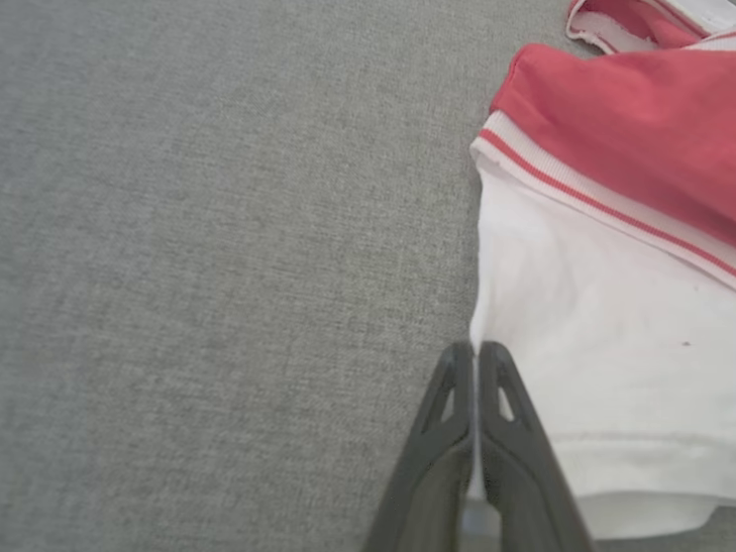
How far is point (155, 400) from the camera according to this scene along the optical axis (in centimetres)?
11.9

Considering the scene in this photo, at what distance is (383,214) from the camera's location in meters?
0.152

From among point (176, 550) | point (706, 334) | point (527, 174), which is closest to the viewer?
point (176, 550)

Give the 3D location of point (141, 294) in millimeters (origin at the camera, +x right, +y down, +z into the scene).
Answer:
(-54, 5, 132)

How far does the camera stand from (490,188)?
15.9 centimetres

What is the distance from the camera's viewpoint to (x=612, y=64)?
0.160m

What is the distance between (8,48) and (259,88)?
76mm

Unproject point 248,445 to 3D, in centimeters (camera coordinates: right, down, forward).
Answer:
(-2.6, 3.8, 11.5)

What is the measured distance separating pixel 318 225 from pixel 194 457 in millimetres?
68

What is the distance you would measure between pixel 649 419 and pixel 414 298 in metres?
0.071

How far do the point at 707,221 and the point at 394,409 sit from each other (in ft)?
0.397

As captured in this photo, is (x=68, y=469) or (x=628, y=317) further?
(x=628, y=317)

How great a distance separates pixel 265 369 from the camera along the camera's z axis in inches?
4.89

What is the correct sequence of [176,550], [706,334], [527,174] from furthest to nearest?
[527,174] → [706,334] → [176,550]

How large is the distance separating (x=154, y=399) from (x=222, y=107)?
9.5cm

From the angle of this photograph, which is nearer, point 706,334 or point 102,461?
point 102,461

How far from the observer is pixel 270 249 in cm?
14.2

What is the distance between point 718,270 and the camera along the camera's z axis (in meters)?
0.143

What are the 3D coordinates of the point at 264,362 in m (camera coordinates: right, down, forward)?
(-0.024, 0.021, 0.125)

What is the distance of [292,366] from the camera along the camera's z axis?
0.125 metres

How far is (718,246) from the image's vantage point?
5.76 inches

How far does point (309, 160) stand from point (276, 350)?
64 mm
